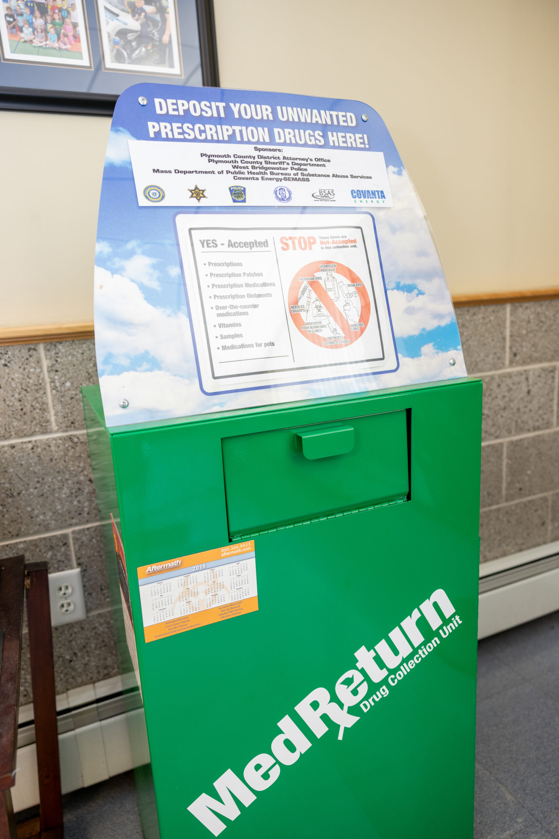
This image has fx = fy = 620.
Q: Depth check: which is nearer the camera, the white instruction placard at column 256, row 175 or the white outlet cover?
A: white instruction placard
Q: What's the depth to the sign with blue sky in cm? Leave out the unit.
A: 85.1
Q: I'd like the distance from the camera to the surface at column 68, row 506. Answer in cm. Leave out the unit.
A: 125.1
